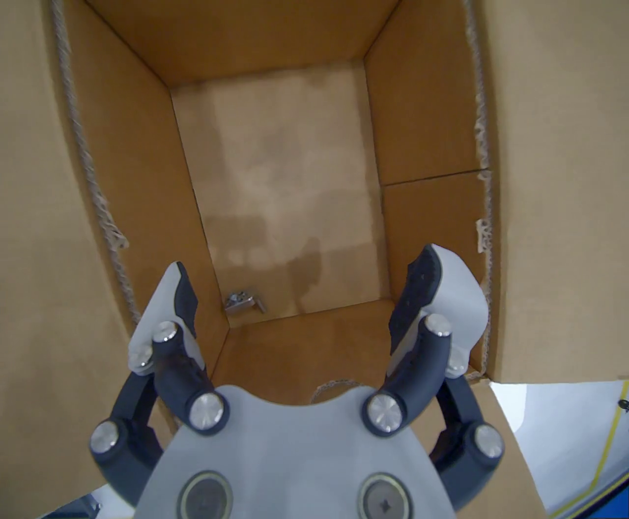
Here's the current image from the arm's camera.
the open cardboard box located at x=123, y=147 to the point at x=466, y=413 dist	22.1 centimeters.
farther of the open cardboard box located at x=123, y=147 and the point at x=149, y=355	The open cardboard box located at x=123, y=147.
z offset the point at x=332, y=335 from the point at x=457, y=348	18.2 centimeters.
